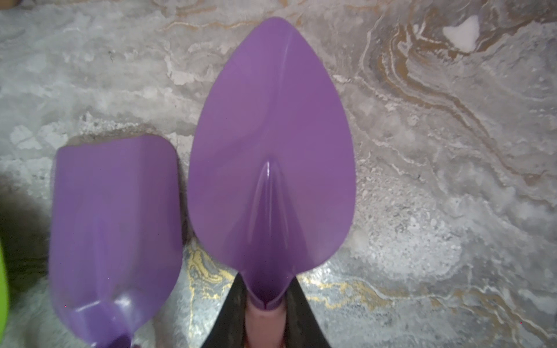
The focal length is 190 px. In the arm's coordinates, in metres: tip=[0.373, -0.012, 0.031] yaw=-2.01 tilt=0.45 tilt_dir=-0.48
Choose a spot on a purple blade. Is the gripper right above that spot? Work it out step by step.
Purple blade: pixel (115, 260)
Where the gripper would land: (268, 282)
Gap right in the picture ≈ -0.074 m
Gap up in the picture ≈ 0.011 m
Picture right, in the arm's axes = (cos(yaw), sin(yaw)) = (cos(-2.01), sin(-2.01)) = (-0.425, -0.905)
Picture up, in the arm's axes = (-sin(yaw), cos(yaw)) = (0.905, -0.425)
Move = gap right × picture right + gap up × picture up = -0.074 × (-0.425, -0.905) + 0.011 × (0.905, -0.425) = (0.041, 0.062) m
Goal = tip + move = (0.373, -0.012) + (0.041, 0.062) = (0.414, 0.050) m
Length of the move = √(0.041² + 0.062²) = 0.074 m
Lined up (within 0.02 m)? 0.074 ≥ 0.02, so no
